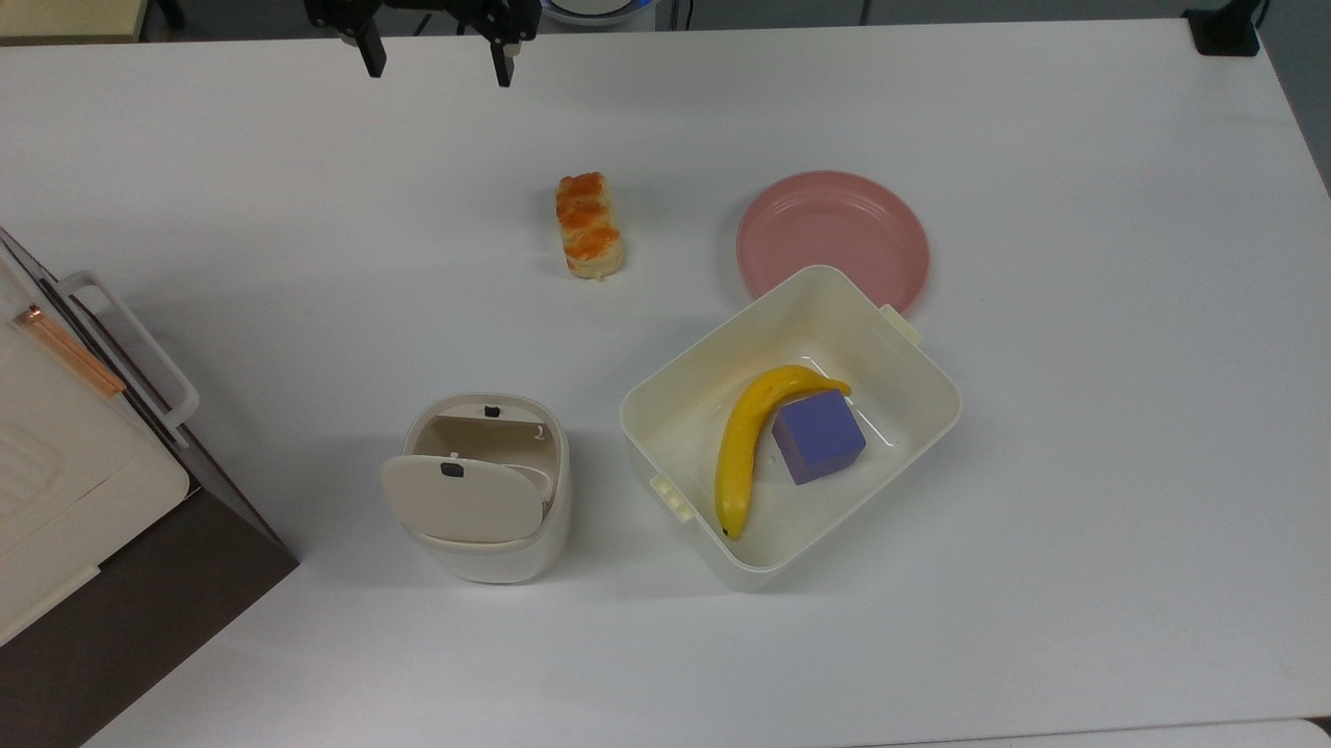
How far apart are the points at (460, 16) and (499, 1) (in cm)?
3.4
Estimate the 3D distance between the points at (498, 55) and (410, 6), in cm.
6.2
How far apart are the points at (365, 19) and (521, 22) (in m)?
0.102
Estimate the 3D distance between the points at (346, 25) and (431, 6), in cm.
6.4
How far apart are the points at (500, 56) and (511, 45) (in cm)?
1.0
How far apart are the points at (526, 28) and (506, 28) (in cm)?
1.7
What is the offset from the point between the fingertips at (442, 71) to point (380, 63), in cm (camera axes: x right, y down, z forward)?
-4.3, -0.4, -0.2
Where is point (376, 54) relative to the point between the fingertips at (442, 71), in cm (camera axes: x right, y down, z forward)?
-4.3, -0.9, -0.9
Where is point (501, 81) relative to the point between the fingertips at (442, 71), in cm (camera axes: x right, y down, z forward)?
4.4, 1.1, -1.2
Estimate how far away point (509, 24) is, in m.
0.601
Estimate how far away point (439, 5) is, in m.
0.580
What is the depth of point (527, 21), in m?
0.590
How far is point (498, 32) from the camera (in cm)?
60.2
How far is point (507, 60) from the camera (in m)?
0.629
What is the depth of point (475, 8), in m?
0.588
